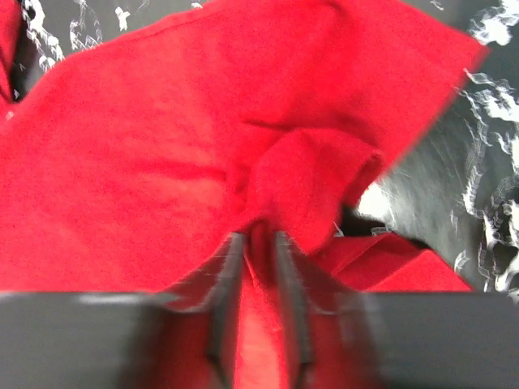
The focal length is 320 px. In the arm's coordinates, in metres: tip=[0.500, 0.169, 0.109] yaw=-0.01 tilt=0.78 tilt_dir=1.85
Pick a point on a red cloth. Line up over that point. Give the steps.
Red cloth: at (237, 115)
Going straight down, the gripper lands at: (266, 232)
Offset right in the image ≈ -0.038 m
Offset up in the image ≈ 0.067 m
Image right, in the arm's axes = (cos(yaw), sin(yaw)) = (cos(-0.01), sin(-0.01)) = (1.000, -0.010)
Image up, in the arm's axes = (-sin(yaw), cos(yaw)) = (0.010, 1.000)
Move = offset right × image right + offset up × image up = -0.038 × (1.000, -0.010) + 0.067 × (0.010, 1.000) = (-0.037, 0.067) m
Target = tip + move = (0.500, 0.169) + (-0.037, 0.067) = (0.463, 0.236) m
Distance to move = √((-0.037)² + 0.067²) = 0.077 m
Lined up already (within 0.02 m)? 0.077 ≥ 0.02, so no
